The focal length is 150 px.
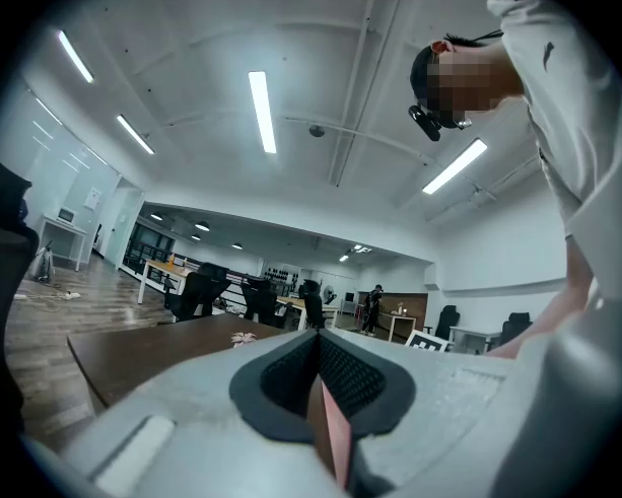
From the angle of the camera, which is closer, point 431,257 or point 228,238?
point 431,257

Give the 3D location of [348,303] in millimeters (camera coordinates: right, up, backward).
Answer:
(1194, -1747, -4615)

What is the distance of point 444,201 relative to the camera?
8.291 ft

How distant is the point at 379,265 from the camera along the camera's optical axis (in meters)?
4.702

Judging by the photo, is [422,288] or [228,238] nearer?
[422,288]

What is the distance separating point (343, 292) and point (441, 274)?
9.282 feet

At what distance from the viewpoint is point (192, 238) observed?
4549 millimetres

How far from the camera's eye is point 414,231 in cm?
306.7

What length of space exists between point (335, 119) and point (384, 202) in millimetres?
2040

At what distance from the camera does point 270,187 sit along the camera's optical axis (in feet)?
10.284

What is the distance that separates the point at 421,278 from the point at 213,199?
5518mm

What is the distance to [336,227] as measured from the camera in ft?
9.857

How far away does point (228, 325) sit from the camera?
0.653 meters

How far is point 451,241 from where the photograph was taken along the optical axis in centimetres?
267.6

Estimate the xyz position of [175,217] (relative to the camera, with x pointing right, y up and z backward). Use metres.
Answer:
(-4.774, 1.120, -4.268)

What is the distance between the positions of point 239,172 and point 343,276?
3.995 metres

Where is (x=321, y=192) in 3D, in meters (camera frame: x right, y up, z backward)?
(0.218, 1.228, -3.168)

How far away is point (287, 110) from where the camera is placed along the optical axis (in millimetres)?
1922

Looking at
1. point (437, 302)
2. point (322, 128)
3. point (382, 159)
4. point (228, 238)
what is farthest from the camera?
point (228, 238)

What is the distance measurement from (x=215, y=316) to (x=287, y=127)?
9.563 ft

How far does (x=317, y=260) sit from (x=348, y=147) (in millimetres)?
3160

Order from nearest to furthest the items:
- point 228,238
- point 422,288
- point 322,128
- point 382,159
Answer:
point 322,128
point 382,159
point 422,288
point 228,238

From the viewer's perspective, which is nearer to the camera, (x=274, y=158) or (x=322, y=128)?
(x=322, y=128)
